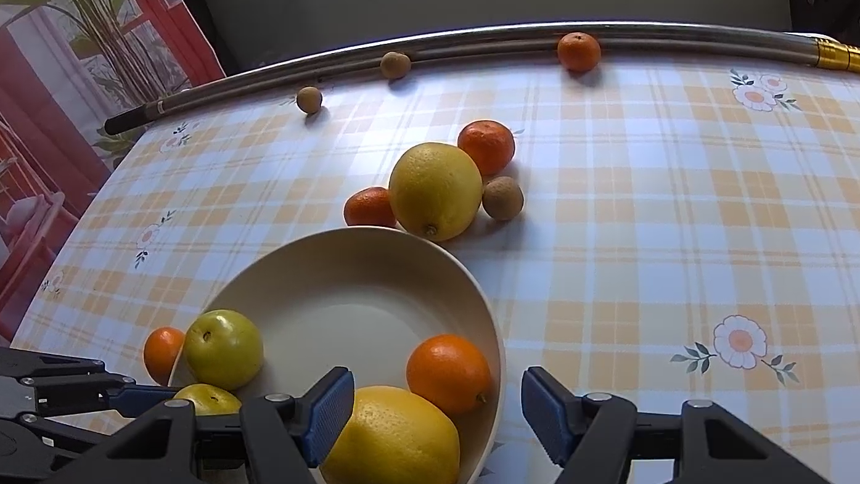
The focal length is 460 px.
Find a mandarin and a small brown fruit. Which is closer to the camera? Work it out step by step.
Mandarin: at (448, 372), depth ≈ 18.9 cm
Small brown fruit: at (503, 198), depth ≈ 26.3 cm
Comparison: 18.9 < 26.3
Closer to the camera: mandarin
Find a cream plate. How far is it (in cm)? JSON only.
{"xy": [351, 300], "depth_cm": 26.8}
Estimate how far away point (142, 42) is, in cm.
75.9
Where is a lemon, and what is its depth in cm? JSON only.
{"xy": [394, 445], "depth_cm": 14.5}
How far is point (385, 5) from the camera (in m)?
1.333
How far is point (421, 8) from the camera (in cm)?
132.4
